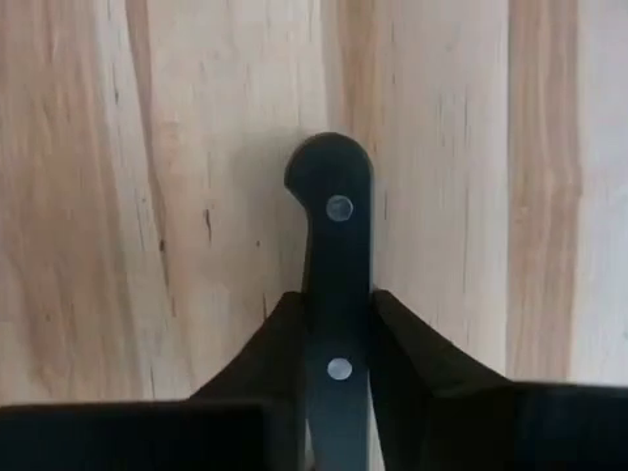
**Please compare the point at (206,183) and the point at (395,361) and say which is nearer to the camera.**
The point at (395,361)

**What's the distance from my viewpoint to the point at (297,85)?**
9.1 centimeters

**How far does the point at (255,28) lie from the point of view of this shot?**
8.8 centimeters

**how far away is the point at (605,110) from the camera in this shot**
9.1 centimeters

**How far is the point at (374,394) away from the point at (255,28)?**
8.0 centimeters

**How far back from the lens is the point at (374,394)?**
8.7 centimeters

